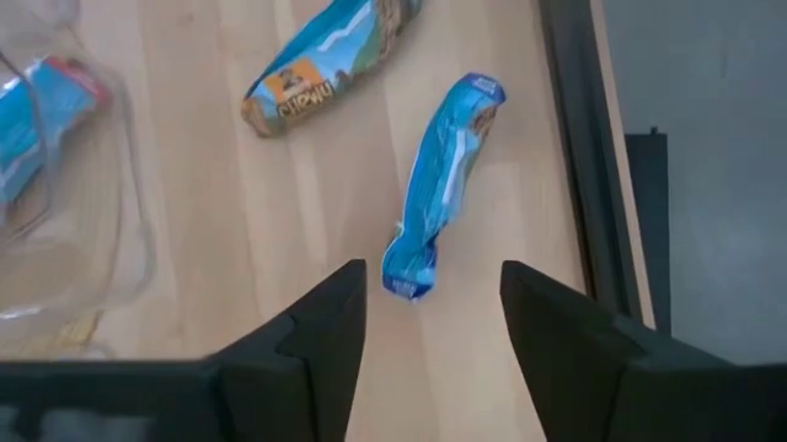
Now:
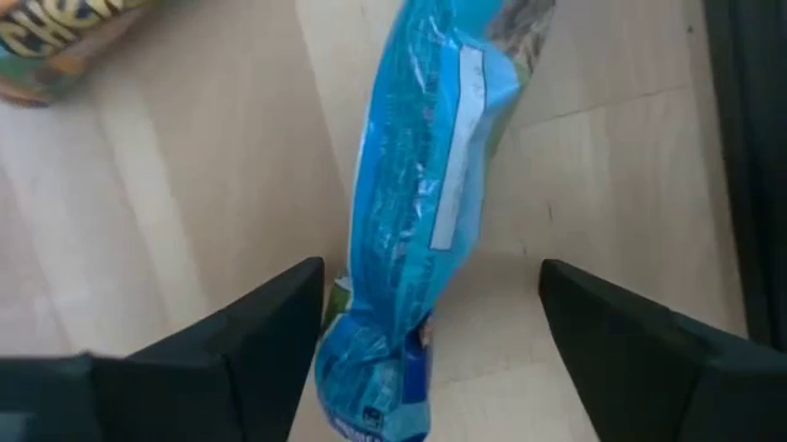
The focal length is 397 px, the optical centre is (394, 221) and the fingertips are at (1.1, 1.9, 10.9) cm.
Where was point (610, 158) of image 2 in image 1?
[519, 187]
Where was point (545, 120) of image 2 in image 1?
[491, 164]
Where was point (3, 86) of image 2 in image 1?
[264, 127]
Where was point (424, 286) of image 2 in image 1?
[437, 218]
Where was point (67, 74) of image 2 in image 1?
[286, 125]
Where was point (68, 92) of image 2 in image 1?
[281, 134]
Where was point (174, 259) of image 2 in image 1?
[314, 221]
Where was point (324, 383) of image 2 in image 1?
[390, 263]
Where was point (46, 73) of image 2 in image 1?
[281, 124]
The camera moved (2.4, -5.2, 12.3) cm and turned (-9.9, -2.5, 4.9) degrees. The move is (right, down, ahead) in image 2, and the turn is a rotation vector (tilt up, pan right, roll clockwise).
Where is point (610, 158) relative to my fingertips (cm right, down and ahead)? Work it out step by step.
Match in image 1: (519, 187)
Lens distortion: small
Without the rotation = (519, 187) rotated by (9.9, 2.5, -4.9) degrees = (536, 103)
Disparity in x = 536 − 610 = -74 px
Pixels from centre = 536 − 394 = 142 px
Depth = (focal length × move right − pixels from centre × move ahead) ÷ disparity = (397 × 2.4 − 142 × 12.3) ÷ (-74) = (952.8 − 1746.6) ÷ (-74) = -793.8 ÷ (-74) = 10.7 cm
Right of the camera = (x − centre x) × depth ÷ focal length = (610 − 394) × 10.7 ÷ 397 = 5.8 cm
Down from the camera = (y − centre y) × depth ÷ focal length = (158 − 221) × 10.7 ÷ 397 = -1.7 cm
From the fingertips = (right, down, depth) − fingertips = (5.8, -1.7, 10.7) − (1.1, 1.9, 10.9) = (4.7, -3.6, -0.2) cm
Between the fingers? no
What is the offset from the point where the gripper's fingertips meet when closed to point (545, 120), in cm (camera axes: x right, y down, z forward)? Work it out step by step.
Match in image 1: (491, 164)
Lens distortion: small
Without the rotation = (491, 164) rotated by (9.9, 2.5, -4.9) degrees = (506, 81)
Disparity in x = 506 − 545 = -39 px
Pixels from centre = 506 − 394 = 112 px
Depth = (focal length × move right − pixels from centre × move ahead) ÷ disparity = (397 × 2.4 − 112 × 12.3) ÷ (-39) = (952.8 − 1377.6) ÷ (-39) = -424.8 ÷ (-39) = 10.9 cm
Right of the camera = (x − centre x) × depth ÷ focal length = (545 − 394) × 10.9 ÷ 397 = 4.1 cm
Down from the camera = (y − centre y) × depth ÷ focal length = (120 − 221) × 10.9 ÷ 397 = -2.8 cm
From the fingertips = (right, down, depth) − fingertips = (4.1, -2.8, 10.9) − (1.1, 1.9, 10.9) = (3.0, -4.7, 0.0) cm
Between the fingers? no
